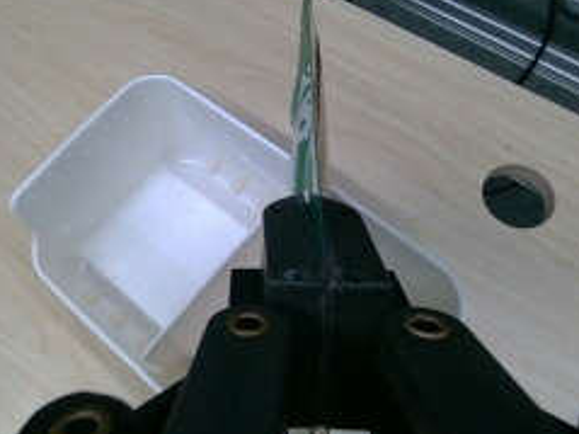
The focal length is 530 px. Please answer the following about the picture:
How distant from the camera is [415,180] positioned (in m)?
0.39

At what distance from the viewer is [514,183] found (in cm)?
40.6

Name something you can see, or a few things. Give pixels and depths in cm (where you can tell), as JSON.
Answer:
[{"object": "bin", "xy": [59, 185], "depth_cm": 31.2}, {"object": "packet", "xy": [306, 110]}]

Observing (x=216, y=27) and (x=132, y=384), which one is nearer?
(x=132, y=384)

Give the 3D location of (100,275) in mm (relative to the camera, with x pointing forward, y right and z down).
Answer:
(366, -134, 41)

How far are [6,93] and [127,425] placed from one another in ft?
1.47

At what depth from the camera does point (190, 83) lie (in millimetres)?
424

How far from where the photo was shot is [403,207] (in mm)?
382

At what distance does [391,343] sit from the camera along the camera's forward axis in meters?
0.07

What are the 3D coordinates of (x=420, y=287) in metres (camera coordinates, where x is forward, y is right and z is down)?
(0.299, 0.072, 0.039)

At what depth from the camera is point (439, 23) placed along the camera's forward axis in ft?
4.17

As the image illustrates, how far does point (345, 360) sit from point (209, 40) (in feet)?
1.33

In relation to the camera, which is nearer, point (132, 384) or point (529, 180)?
point (132, 384)

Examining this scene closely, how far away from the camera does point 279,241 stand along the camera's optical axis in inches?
3.57

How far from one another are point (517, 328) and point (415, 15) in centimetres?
109.8

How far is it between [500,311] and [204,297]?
0.19 m

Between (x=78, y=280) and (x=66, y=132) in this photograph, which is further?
(x=66, y=132)

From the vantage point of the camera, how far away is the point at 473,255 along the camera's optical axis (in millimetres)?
368
